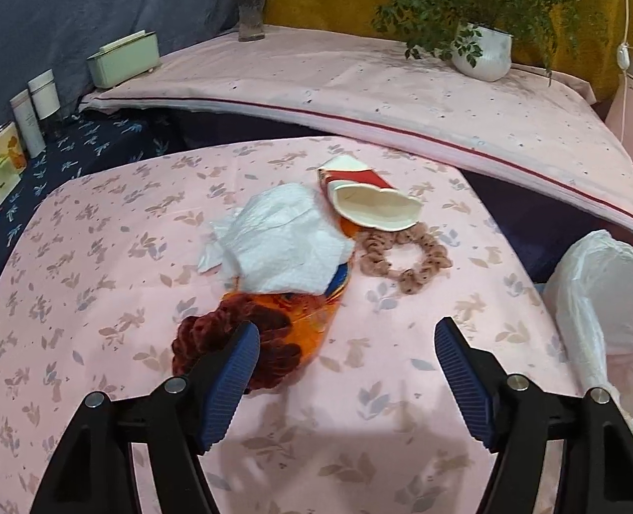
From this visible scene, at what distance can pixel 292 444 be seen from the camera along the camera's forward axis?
17.0 cm

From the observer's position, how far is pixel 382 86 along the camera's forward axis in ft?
1.550

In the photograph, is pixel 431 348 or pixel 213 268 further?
pixel 213 268

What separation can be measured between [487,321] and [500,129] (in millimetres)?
331

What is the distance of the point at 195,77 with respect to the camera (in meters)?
0.550

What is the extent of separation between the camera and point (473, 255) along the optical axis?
0.861ft

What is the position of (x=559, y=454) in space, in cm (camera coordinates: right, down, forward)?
(17.3, 15.2, 13.6)

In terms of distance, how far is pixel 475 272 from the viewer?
0.250 m

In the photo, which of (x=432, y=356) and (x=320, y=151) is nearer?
(x=432, y=356)

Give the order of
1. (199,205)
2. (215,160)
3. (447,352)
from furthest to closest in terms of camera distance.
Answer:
1. (215,160)
2. (199,205)
3. (447,352)

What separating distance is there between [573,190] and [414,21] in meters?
0.478

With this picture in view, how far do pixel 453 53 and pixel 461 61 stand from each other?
29 millimetres

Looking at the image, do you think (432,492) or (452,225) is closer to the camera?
(432,492)

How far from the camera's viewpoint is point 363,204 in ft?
0.787

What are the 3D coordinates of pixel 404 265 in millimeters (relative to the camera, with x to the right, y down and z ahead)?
(77, 8, 262)

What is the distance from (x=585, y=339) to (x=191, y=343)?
301 millimetres

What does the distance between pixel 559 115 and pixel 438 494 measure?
2.451 ft

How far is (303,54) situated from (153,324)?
2.295 feet

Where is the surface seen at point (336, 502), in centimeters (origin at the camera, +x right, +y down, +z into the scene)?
(0.8, 15.1, 14.3)

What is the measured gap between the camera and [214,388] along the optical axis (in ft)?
0.257

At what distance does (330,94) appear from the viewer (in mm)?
404

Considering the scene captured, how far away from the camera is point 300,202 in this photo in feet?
0.825

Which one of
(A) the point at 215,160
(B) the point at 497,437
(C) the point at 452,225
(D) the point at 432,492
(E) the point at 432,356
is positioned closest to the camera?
(B) the point at 497,437
